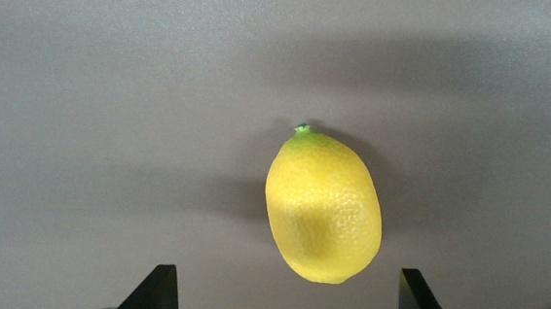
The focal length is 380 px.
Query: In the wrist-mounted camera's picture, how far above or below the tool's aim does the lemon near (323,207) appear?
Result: 1.1 in up.
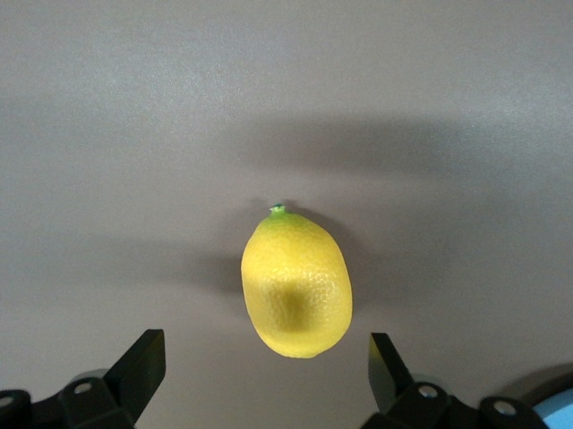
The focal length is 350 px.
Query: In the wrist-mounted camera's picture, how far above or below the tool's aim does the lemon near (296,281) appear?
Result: 1.1 in up.
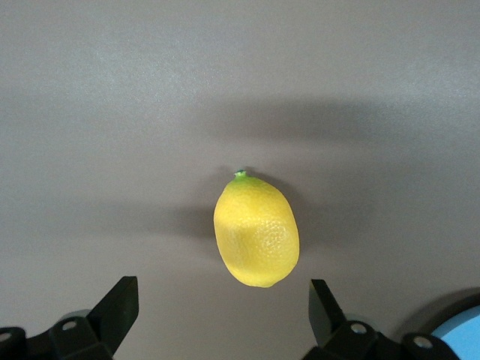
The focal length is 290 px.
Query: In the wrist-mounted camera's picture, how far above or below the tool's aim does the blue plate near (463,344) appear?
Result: 4.3 in down.
